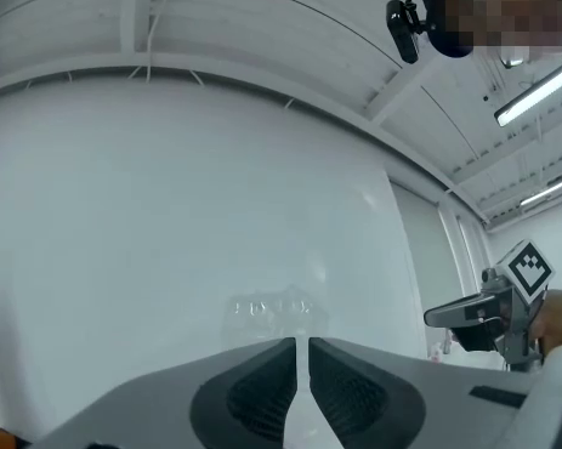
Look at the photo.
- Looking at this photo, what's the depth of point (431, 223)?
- 1.89m
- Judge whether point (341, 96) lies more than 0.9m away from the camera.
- Yes
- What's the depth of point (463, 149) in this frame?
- 1.65m
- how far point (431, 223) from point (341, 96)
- 1.84m
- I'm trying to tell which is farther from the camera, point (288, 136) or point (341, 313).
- Point (288, 136)
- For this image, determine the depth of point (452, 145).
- 1.62m
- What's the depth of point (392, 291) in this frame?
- 0.92m
